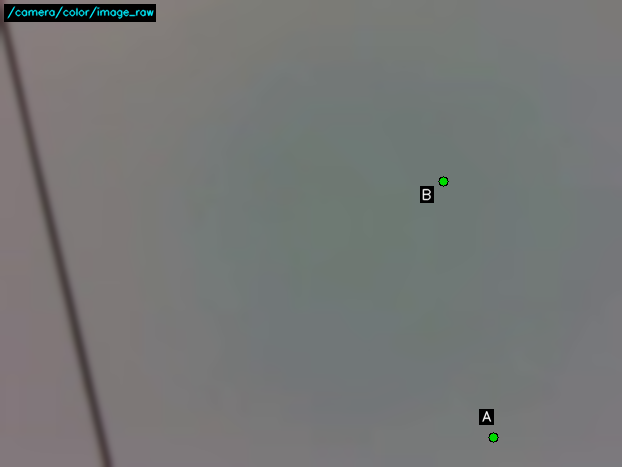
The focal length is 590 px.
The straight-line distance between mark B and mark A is 15.8 centimetres.
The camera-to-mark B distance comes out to 36.1 centimetres.
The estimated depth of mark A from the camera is 36.1 centimetres.
